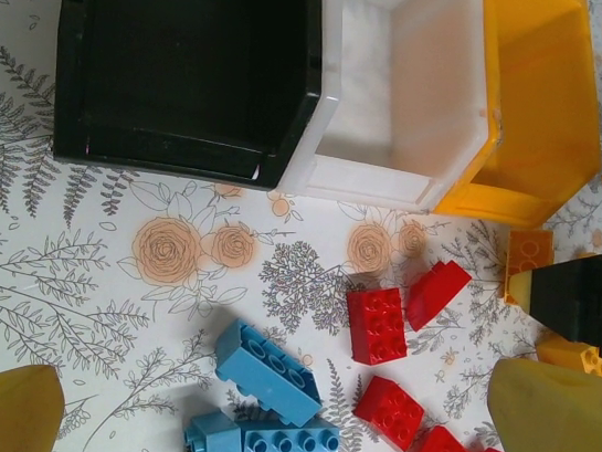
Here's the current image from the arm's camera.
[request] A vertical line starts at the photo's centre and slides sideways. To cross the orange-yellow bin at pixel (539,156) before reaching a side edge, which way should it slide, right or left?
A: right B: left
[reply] A
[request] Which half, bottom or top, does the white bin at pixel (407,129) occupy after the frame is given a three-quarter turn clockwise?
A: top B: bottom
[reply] A
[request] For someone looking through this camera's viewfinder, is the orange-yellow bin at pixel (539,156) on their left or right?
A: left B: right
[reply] B
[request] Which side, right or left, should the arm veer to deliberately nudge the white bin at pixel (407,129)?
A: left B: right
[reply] B
